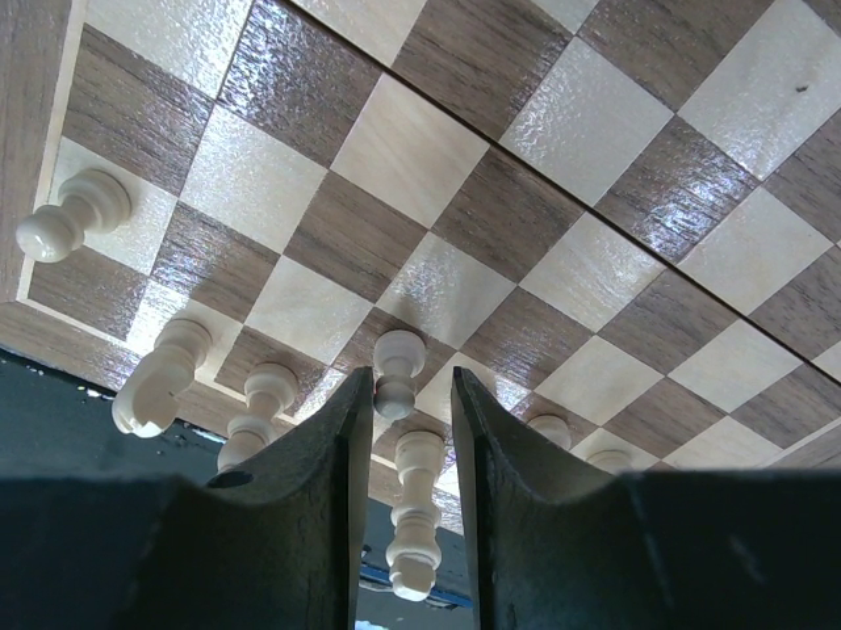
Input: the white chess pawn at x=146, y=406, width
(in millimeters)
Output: 14 mm
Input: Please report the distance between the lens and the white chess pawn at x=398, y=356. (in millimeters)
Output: 156 mm
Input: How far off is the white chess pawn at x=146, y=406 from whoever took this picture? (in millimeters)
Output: 136 mm
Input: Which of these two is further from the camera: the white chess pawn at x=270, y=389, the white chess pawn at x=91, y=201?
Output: The white chess pawn at x=270, y=389
